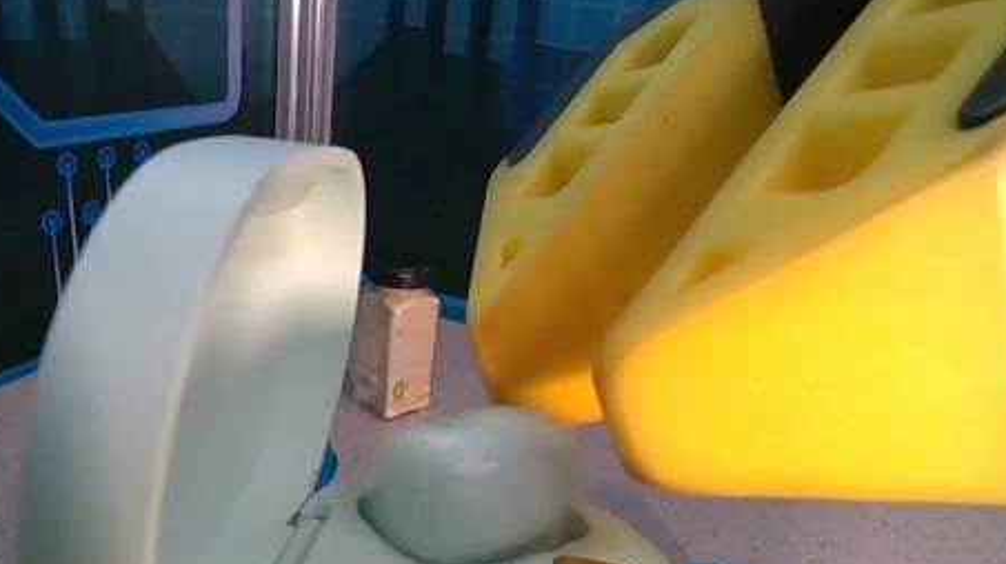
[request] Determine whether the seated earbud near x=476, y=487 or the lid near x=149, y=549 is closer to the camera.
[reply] lid
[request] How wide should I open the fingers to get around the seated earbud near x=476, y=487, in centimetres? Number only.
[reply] 1.4
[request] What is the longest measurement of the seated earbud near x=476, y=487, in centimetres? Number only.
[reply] 2.1
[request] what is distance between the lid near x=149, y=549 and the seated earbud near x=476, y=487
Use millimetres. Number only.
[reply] 37
